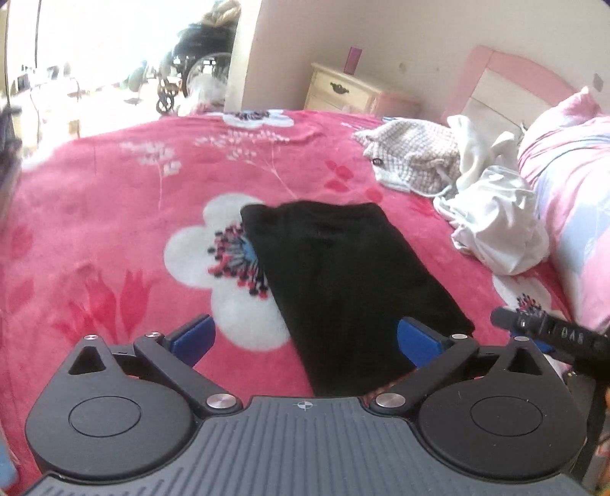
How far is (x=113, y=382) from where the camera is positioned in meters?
0.06

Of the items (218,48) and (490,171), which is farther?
(218,48)

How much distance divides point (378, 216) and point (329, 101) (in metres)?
1.21

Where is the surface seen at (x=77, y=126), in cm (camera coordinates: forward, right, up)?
(135.3, -158.4, 86.5)

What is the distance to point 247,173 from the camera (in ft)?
1.52

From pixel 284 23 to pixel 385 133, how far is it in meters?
1.19

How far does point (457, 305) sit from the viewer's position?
33.2cm

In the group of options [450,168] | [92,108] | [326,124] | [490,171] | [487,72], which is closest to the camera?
[490,171]

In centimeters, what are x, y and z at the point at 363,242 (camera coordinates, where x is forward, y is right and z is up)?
(38.5, 7.4, 1.3)

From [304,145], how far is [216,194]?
10.69 inches

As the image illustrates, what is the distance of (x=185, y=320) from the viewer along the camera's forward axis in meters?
0.26

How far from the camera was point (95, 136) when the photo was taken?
0.44 metres

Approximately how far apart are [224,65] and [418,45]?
1205mm

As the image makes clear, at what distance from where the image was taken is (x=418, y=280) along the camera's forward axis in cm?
35.2

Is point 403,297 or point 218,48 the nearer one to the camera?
point 403,297

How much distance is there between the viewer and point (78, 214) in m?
0.31

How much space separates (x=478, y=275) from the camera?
427 mm

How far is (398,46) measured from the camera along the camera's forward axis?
4.274ft

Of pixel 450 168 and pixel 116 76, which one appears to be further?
pixel 116 76

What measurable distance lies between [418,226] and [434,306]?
0.20 metres

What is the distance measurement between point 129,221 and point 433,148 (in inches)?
24.26

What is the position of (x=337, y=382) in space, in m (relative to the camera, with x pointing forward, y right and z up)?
(0.253, 0.027, -0.123)

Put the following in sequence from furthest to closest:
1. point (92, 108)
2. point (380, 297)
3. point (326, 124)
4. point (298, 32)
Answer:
point (92, 108) > point (298, 32) > point (326, 124) > point (380, 297)
